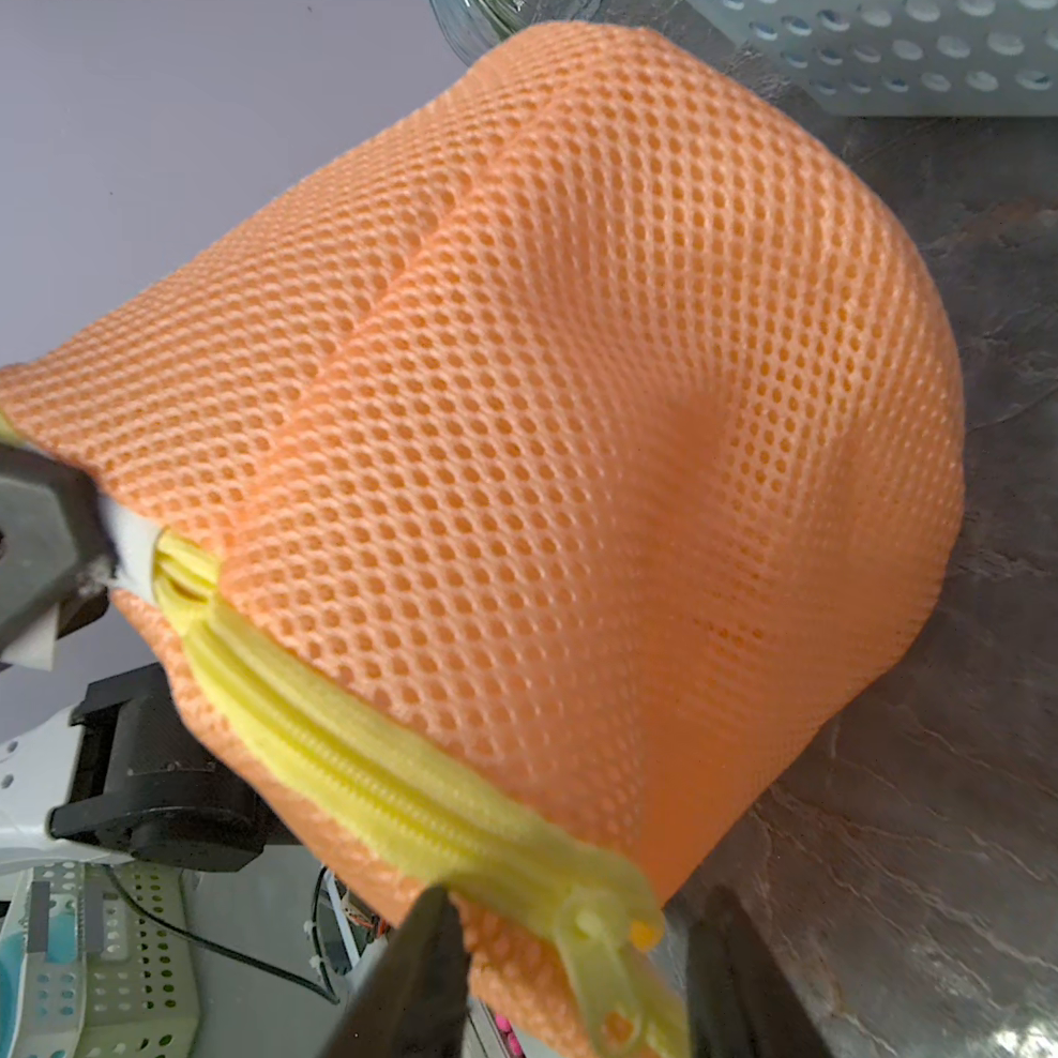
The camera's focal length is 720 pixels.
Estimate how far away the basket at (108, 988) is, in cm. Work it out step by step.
True size ≈ 11.8 cm
Edges: (13, 1020), (189, 1049)
Apparent size = √((189 - 13)² + (1049 - 1020)²) = 178 px
Depth = focal length · true size / apparent size = 720 · 11.8 / 178 = 47.7 cm
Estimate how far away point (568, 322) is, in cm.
11.6
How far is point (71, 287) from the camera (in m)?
0.511
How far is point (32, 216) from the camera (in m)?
0.490
